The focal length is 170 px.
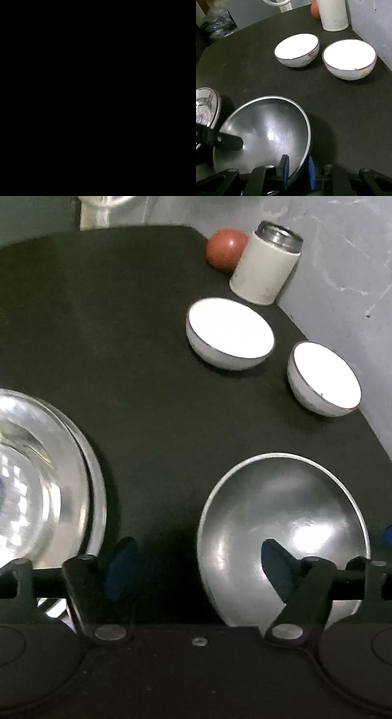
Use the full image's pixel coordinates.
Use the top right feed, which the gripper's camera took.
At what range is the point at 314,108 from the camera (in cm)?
25.2

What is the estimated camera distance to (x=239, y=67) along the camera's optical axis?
0.405 m

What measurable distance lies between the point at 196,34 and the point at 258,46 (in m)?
1.328

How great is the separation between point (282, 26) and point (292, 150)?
0.413 metres

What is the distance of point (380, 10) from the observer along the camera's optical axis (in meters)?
0.221

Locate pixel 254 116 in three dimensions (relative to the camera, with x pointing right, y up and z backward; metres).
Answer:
(-0.048, -0.022, -0.208)

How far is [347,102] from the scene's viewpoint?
241 millimetres

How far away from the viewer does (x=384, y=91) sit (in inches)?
9.14

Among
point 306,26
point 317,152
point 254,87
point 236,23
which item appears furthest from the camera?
point 236,23

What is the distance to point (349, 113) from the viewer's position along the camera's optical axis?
0.749 feet

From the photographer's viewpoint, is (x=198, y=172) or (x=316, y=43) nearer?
(x=198, y=172)

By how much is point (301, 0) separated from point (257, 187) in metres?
0.873

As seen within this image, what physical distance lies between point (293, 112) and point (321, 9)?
11.13 inches

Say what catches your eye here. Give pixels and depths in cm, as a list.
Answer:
- bench [365, 119]: 21.4 cm

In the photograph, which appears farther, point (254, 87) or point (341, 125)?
point (254, 87)

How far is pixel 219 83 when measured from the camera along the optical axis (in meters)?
0.389

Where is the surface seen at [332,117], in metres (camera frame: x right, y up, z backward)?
(0.052, -0.027, -0.233)

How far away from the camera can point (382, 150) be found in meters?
0.178
